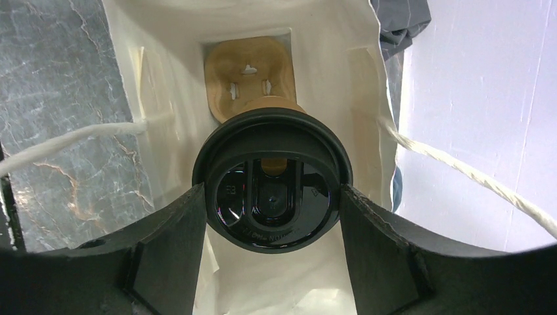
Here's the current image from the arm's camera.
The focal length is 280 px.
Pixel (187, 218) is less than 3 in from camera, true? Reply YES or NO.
NO
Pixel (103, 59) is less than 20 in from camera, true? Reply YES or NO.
YES
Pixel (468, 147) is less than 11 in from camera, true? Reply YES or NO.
NO
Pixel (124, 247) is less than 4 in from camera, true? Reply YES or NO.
YES
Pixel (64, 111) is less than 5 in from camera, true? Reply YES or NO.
NO
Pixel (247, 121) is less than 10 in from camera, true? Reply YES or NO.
YES
